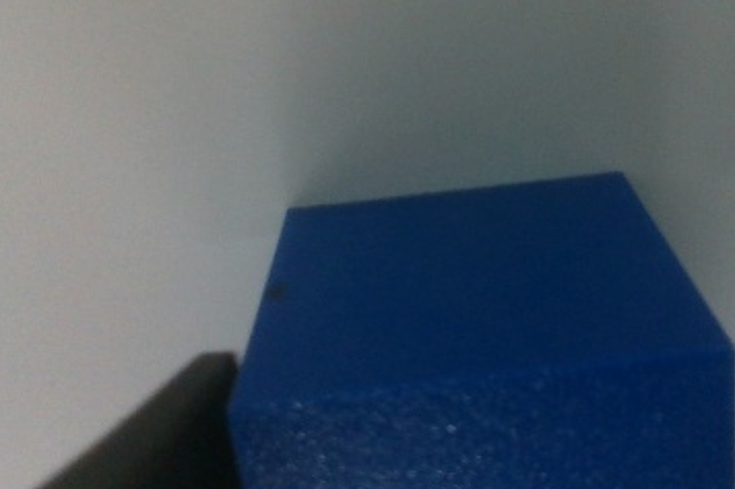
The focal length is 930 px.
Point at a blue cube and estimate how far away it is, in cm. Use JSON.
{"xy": [484, 399], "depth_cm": 9.5}
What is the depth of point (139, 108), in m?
0.134
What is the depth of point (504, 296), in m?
0.111
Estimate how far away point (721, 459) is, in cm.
10.2
